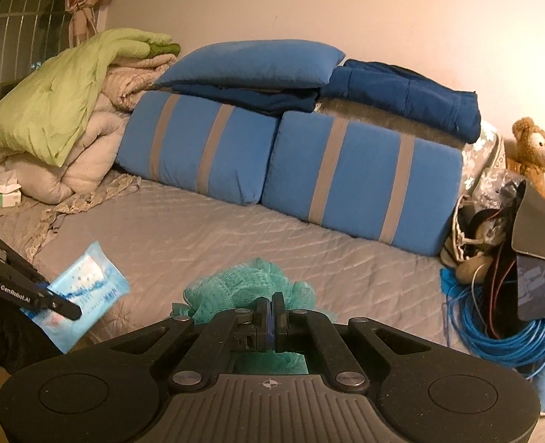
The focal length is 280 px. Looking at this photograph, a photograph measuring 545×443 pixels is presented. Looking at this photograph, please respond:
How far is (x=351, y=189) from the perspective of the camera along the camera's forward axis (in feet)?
2.432

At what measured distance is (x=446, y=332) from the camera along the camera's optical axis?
0.449 meters

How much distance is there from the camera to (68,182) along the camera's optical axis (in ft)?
2.388

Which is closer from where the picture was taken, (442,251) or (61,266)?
(61,266)

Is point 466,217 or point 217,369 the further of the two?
point 466,217

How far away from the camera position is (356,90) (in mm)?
743

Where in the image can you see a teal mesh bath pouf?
[244,282]

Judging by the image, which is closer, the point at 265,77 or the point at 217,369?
the point at 217,369

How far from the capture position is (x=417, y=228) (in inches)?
27.39

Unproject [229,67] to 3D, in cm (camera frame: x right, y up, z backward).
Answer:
(-13.8, 50.4, -80.3)

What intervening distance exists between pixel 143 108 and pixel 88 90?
243 millimetres

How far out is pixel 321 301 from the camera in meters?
0.516

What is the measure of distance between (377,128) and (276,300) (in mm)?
742

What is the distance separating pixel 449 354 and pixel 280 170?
774 millimetres

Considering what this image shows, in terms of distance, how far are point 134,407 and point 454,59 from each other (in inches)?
47.17

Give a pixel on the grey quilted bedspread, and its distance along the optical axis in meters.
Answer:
(236,234), 0.707 meters

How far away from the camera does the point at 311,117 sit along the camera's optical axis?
2.561 feet

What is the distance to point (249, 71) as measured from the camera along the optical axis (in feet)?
2.562

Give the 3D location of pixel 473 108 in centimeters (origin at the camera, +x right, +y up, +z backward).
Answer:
(62.9, 36.2, -65.3)
